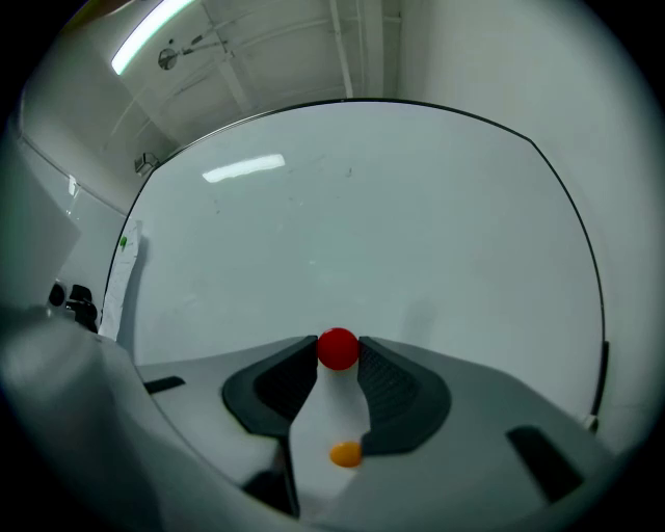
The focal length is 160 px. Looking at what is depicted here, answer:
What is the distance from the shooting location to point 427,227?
0.427 feet

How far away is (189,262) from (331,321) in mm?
176

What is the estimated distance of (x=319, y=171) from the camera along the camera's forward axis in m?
0.16

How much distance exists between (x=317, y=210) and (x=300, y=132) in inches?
6.47

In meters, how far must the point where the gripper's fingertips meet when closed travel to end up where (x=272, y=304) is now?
0.05

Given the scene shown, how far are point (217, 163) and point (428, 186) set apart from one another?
0.32 m

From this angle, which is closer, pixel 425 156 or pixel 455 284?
pixel 455 284

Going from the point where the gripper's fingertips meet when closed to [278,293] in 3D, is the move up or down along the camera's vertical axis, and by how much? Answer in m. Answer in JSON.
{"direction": "up", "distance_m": 0.027}

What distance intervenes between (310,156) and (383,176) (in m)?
0.10

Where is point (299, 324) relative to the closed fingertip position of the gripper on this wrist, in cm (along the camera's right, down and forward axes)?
(-2.0, -0.5, 0.8)

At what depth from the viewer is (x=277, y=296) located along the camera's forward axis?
123 mm

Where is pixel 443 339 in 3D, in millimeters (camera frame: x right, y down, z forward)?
(84, 60, 100)

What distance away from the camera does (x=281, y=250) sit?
0.14 m

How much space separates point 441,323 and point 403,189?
0.13 meters

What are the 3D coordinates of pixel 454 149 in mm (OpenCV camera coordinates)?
(174, -164, 165)

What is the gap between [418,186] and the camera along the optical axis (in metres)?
0.15

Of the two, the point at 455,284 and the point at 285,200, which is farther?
the point at 285,200

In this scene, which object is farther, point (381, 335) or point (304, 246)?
point (304, 246)

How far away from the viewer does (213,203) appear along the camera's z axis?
0.555ft

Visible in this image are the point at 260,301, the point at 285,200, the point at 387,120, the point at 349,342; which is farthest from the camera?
the point at 387,120

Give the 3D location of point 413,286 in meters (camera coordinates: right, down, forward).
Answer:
(0.062, 0.019, 0.116)

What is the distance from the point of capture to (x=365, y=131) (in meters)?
0.19

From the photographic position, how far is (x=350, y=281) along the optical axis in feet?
0.40

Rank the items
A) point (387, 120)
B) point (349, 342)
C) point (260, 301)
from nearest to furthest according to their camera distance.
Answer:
point (349, 342) → point (260, 301) → point (387, 120)

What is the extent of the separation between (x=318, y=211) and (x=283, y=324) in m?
0.11

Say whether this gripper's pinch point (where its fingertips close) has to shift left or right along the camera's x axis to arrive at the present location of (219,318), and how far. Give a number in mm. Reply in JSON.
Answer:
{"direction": "left", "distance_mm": 99}

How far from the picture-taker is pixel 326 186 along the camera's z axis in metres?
0.15
